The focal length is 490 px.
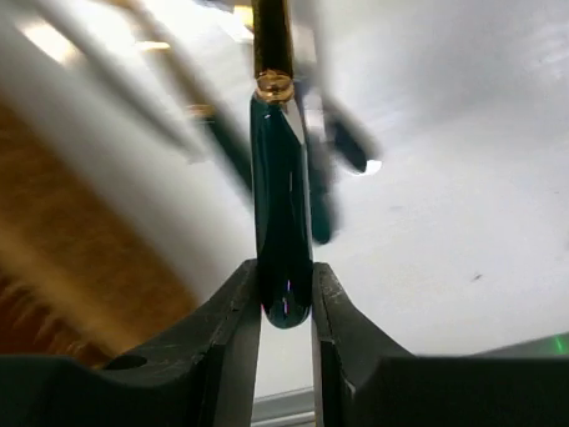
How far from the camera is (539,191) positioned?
217mm

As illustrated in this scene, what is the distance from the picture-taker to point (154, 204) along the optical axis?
0.261 m

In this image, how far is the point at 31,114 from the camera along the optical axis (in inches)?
9.37

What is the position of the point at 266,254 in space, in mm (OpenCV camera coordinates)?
(-5, 11, 132)

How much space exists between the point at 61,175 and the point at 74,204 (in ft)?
0.051

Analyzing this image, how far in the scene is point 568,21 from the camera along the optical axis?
0.566ft

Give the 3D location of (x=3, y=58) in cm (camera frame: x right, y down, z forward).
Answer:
(-12.6, -6.9, 22.2)

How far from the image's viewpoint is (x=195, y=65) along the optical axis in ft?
0.684

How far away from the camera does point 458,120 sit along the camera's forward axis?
20.3cm

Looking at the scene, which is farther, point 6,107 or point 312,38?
point 6,107

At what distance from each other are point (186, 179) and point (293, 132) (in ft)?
0.420

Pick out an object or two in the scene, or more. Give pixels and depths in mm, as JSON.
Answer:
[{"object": "dark green handle", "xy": [280, 202], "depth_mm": 130}]

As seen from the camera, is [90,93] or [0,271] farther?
[0,271]

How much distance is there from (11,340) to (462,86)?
0.921 feet

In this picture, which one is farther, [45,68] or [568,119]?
[45,68]

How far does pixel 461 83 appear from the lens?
19.3 centimetres

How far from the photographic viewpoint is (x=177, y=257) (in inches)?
11.13

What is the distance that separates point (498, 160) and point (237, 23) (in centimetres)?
12.5
